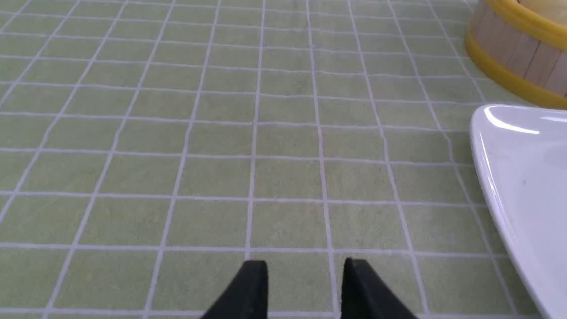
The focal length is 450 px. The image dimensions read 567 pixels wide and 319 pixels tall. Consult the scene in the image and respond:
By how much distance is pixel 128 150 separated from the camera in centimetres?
32.7

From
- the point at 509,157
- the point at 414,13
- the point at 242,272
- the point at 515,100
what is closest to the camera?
the point at 242,272

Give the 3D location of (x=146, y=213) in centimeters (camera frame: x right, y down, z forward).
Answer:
(-8.5, 3.4, 28.3)

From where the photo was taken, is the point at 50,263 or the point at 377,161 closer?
the point at 50,263

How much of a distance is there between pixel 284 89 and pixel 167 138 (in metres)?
0.11

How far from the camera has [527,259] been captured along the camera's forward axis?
0.25 m

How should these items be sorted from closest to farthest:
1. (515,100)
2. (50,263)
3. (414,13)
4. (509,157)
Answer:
1. (50,263)
2. (509,157)
3. (515,100)
4. (414,13)

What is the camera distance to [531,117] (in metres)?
0.34

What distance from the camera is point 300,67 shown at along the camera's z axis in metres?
0.42

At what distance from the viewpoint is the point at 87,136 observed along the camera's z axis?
0.34 metres

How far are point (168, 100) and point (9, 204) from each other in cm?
14.1

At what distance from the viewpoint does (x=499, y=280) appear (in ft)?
0.84

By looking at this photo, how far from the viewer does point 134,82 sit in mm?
391

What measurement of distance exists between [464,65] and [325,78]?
0.14 m

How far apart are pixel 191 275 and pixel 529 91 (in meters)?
0.33

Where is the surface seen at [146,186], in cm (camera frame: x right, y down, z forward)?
(-9.1, 1.8, 30.1)

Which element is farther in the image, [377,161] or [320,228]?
[377,161]

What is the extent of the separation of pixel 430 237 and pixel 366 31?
0.913 feet

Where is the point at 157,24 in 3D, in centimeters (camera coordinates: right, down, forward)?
(-13.0, -13.9, 47.3)

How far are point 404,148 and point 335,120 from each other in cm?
5.9

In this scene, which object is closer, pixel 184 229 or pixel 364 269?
pixel 364 269

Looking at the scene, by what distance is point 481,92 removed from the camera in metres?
0.41

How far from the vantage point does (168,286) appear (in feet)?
0.80
